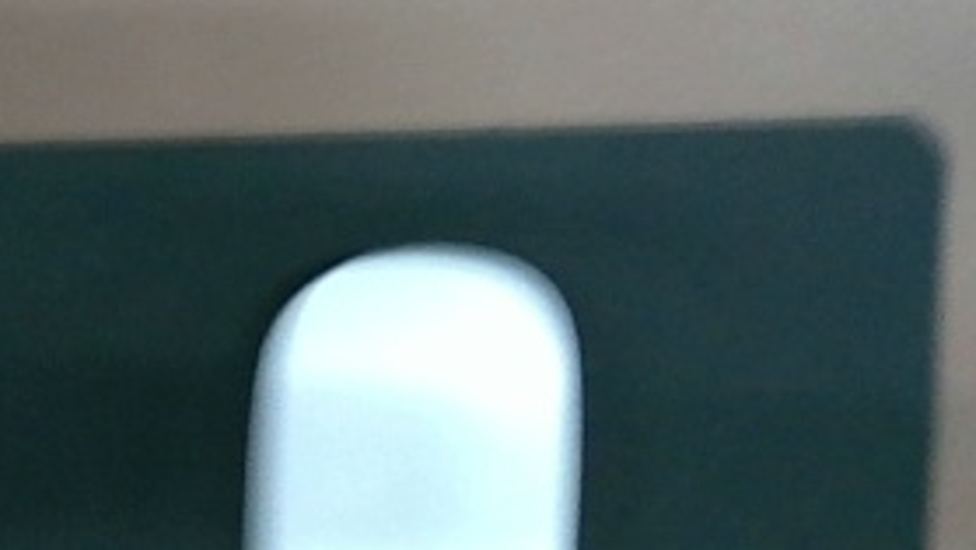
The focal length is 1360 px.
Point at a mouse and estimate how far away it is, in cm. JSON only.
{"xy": [414, 527], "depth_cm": 27.1}
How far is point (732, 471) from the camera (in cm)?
27.7
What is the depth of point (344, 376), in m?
0.27
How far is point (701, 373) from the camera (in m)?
0.27
